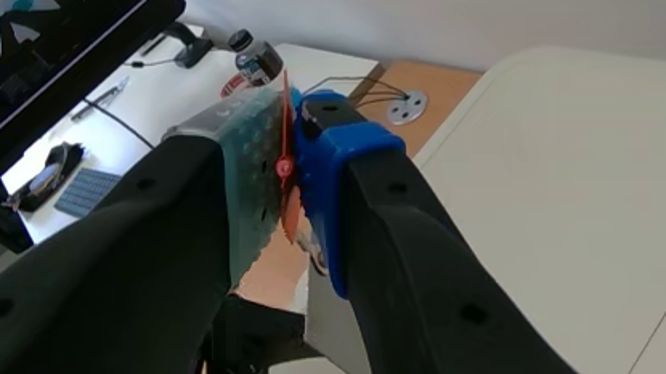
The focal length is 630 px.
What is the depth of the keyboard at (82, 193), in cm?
135.5
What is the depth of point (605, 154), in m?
0.496
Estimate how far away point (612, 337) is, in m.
0.394
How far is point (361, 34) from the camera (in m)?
1.210
